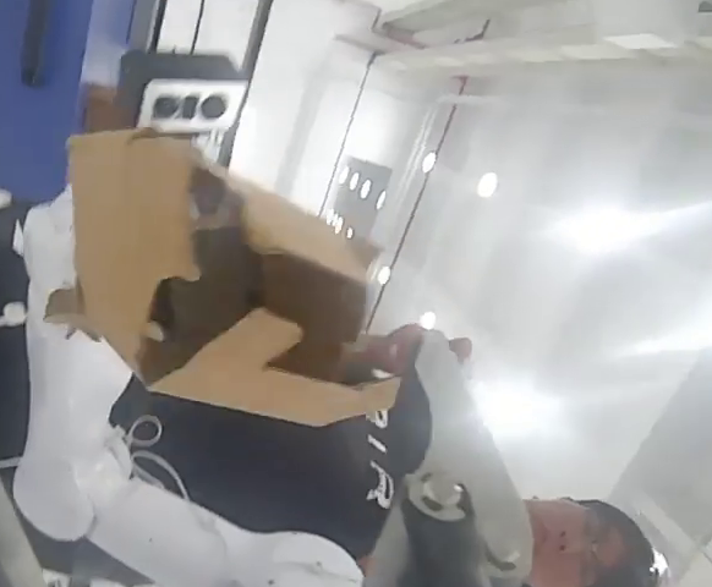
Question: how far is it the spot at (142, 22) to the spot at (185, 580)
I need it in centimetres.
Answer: about 102 cm

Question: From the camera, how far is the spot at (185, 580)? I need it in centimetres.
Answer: about 56 cm

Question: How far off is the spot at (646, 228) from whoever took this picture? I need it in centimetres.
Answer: about 532 cm

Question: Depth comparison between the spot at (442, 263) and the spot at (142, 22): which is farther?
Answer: the spot at (442, 263)

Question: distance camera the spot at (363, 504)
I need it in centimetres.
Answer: about 83 cm

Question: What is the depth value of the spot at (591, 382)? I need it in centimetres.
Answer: about 533 cm

